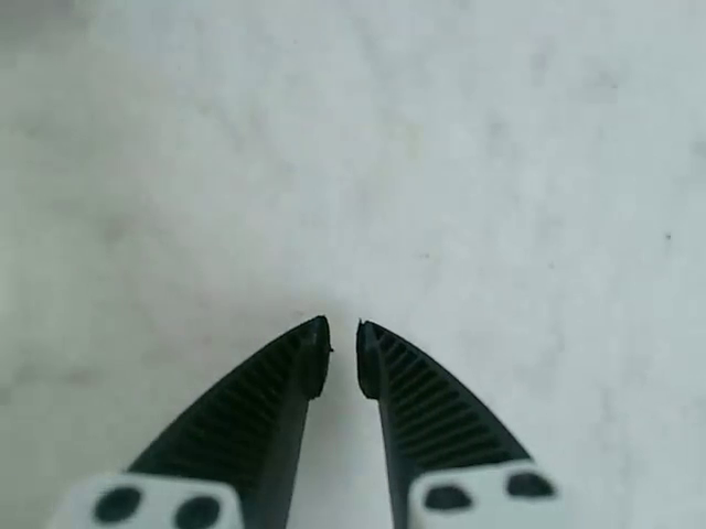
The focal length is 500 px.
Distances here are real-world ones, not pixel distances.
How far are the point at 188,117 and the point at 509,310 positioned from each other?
0.11 m

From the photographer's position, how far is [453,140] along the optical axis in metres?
0.15

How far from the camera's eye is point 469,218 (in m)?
0.15

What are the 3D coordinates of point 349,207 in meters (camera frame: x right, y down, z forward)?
(-0.004, -0.017, 0.149)

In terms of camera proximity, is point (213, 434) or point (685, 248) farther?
point (685, 248)

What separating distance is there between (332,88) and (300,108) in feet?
0.04

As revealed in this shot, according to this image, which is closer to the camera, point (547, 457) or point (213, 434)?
point (213, 434)

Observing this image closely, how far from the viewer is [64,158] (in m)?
0.15

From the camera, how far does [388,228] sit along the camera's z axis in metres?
0.15

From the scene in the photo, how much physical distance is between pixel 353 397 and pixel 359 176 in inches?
2.56

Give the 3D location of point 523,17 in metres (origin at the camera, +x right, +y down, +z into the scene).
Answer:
(0.050, -0.078, 0.157)

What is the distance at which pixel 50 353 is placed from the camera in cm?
14.2

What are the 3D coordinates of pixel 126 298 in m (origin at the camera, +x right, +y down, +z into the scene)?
(-0.069, 0.010, 0.145)

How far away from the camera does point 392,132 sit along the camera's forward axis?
15.1cm

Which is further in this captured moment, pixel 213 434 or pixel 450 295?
pixel 450 295

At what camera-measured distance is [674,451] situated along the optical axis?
14.2 centimetres

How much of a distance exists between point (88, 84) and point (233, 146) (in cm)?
4.8

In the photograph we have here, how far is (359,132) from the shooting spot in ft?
0.50

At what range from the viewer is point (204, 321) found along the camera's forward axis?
144 millimetres

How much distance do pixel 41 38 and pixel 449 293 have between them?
14.8 centimetres
